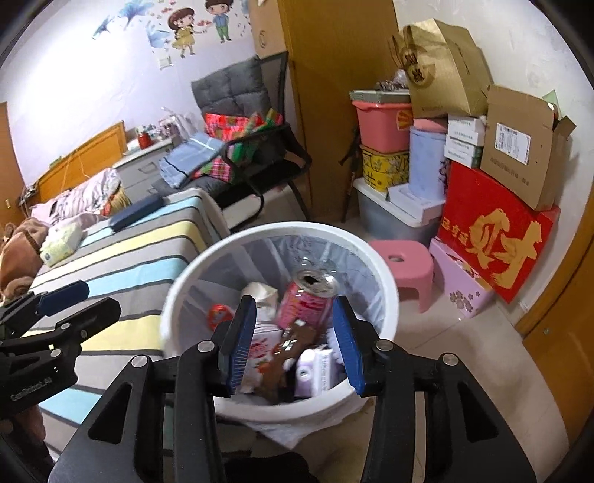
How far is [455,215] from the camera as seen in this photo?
606mm

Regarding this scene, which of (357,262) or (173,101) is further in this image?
(173,101)

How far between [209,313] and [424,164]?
0.780m

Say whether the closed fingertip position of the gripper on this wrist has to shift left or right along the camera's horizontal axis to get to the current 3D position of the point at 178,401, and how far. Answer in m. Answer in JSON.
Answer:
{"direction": "left", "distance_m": 0.034}

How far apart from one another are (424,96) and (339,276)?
0.641 m

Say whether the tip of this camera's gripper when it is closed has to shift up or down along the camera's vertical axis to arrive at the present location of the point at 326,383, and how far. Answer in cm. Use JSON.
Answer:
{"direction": "down", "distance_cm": 8.4}

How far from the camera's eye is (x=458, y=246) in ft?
2.065

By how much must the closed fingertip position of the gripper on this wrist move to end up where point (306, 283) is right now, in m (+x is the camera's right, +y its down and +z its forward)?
(0.013, -0.001, 0.084)

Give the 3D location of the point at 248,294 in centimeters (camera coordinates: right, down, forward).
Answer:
(-5.8, 6.6, 30.0)

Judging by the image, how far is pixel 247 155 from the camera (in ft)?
2.138

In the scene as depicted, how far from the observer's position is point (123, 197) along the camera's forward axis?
1.038m

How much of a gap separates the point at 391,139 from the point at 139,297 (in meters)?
0.887

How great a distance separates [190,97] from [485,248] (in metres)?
1.778

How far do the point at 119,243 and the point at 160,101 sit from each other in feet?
4.553

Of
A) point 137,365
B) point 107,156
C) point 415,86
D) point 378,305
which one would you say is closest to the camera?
point 137,365

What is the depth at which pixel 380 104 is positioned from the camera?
2.097 feet

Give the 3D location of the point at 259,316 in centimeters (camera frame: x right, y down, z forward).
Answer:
(-4.0, 9.0, 27.7)

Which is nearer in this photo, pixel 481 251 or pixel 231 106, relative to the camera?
pixel 481 251

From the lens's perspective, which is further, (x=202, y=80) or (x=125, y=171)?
(x=125, y=171)

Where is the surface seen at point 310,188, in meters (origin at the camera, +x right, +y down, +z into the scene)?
(0.090, -0.261, 1.023)

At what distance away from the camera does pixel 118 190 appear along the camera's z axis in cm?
104.1

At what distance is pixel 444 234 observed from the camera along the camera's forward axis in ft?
2.256

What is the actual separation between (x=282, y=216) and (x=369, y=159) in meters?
0.589

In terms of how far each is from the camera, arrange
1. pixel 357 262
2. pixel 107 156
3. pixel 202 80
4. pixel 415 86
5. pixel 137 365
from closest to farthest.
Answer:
pixel 137 365, pixel 357 262, pixel 415 86, pixel 202 80, pixel 107 156

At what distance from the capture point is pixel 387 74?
73.5 centimetres

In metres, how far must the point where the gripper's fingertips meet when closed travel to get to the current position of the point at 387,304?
0.098

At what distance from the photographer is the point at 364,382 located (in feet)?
0.210
